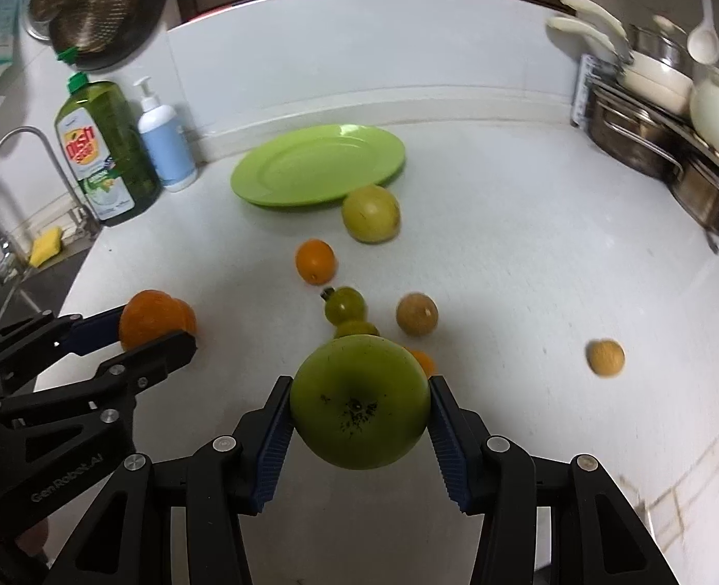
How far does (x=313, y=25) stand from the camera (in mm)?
340

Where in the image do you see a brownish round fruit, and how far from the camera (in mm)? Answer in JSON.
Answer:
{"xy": [417, 314], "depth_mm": 202}

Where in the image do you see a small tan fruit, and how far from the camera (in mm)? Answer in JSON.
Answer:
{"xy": [605, 357], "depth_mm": 165}

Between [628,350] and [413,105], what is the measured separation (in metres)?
0.463

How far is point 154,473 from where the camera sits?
0.200 ft

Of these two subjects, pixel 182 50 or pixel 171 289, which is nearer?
pixel 171 289

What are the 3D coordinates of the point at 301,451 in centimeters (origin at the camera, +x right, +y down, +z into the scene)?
(-3.5, 9.5, 17.2)

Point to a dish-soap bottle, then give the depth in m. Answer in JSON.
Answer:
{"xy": [107, 148], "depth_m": 0.295}

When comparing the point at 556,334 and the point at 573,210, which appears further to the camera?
the point at 573,210

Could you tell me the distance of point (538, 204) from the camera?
307mm

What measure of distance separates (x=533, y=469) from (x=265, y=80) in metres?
0.533

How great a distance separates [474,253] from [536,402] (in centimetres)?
14.0

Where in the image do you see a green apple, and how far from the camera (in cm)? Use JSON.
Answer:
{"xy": [360, 407], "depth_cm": 9.3}

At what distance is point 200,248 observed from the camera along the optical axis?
1.013 feet

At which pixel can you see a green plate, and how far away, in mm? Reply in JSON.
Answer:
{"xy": [319, 165], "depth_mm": 384}

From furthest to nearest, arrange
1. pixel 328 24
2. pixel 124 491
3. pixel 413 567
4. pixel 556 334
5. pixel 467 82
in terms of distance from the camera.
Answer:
1. pixel 467 82
2. pixel 328 24
3. pixel 556 334
4. pixel 413 567
5. pixel 124 491

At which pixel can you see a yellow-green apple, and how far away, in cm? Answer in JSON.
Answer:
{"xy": [370, 213], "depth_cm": 25.2}

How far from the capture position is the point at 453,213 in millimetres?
304

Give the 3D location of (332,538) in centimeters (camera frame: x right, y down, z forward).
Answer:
(-1.5, 13.4, 13.5)

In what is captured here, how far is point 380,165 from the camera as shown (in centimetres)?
35.3

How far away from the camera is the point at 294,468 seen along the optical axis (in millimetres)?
164

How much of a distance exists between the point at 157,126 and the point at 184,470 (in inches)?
17.35

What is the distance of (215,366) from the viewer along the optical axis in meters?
0.214
